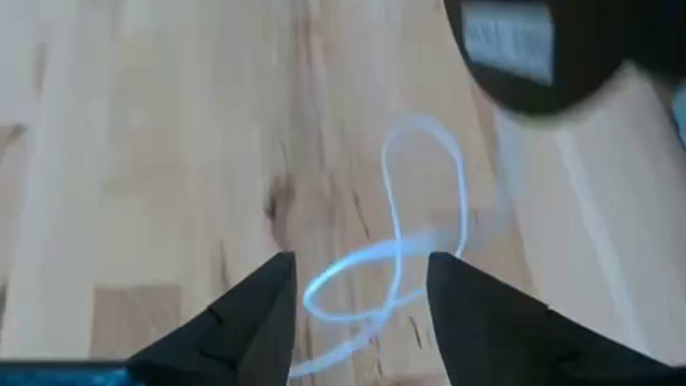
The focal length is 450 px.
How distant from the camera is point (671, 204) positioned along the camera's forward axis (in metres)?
0.25

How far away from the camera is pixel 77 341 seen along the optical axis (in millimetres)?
205

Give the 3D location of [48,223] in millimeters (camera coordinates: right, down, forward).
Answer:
(-154, 16, 226)

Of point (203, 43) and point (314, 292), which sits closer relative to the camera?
point (314, 292)

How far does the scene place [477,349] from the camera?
0.08 m

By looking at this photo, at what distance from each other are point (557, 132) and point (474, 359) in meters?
0.22

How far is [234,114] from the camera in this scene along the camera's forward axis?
25.8 centimetres

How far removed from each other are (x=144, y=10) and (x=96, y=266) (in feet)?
0.55

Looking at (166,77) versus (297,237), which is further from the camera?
(166,77)

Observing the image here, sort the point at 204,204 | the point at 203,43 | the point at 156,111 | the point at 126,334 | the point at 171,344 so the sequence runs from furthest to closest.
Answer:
the point at 203,43 → the point at 156,111 → the point at 204,204 → the point at 126,334 → the point at 171,344

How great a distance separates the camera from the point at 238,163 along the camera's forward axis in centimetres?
24.6

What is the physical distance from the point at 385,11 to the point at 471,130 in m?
0.10

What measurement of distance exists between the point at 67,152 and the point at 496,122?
9.66 inches

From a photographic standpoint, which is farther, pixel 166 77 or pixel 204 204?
pixel 166 77

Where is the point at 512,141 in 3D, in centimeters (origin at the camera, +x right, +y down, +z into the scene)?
(9.8, -3.0, 26.2)

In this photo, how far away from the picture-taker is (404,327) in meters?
0.22

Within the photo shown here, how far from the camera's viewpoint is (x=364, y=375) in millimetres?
208

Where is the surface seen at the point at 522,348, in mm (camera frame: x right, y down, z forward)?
(26, 23, 67)

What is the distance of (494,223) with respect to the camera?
0.793 feet

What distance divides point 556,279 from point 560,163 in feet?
0.22

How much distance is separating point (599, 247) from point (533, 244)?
0.115 ft

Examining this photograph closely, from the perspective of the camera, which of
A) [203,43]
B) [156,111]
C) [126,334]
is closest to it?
[126,334]

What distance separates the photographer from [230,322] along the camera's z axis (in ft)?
0.22
